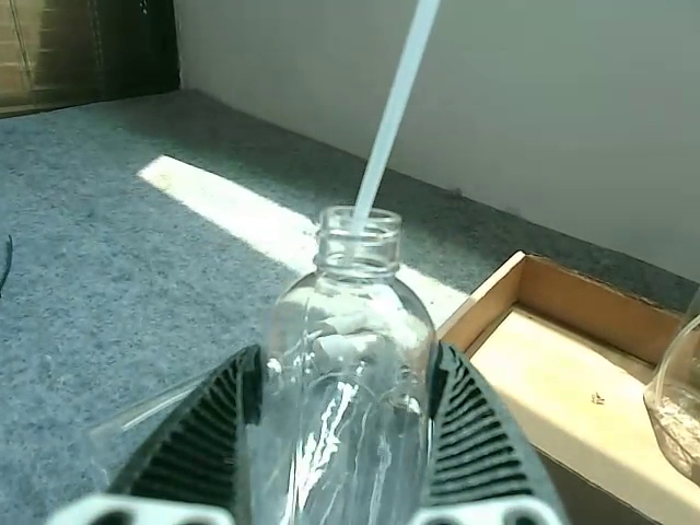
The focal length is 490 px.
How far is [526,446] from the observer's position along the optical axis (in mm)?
89

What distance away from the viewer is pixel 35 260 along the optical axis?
0.346 m

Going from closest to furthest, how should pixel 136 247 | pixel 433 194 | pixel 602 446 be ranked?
pixel 602 446 → pixel 136 247 → pixel 433 194

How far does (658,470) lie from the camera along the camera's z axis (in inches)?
9.82

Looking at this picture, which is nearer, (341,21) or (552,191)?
(552,191)

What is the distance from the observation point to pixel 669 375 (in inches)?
10.93

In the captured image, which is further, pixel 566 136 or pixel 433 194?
pixel 433 194

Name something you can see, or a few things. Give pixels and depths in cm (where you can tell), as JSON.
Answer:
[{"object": "open bottle", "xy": [349, 362], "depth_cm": 11.3}, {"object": "thin tube", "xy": [388, 109]}]

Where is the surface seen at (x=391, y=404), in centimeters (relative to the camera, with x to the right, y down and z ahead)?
(0.7, 3.3, 11.5)

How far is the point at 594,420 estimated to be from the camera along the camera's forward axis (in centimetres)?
27.4

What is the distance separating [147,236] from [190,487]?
34.1 cm

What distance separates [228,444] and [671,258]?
1.412 ft

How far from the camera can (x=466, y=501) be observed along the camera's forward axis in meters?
0.081

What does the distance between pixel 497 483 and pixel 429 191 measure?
44.2 centimetres

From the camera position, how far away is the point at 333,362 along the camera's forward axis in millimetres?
113

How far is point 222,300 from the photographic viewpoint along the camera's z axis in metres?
0.331

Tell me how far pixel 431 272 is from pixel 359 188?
15.2 cm

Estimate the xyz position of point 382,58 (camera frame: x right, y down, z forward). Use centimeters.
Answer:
(2.0, -20.8, 50.3)
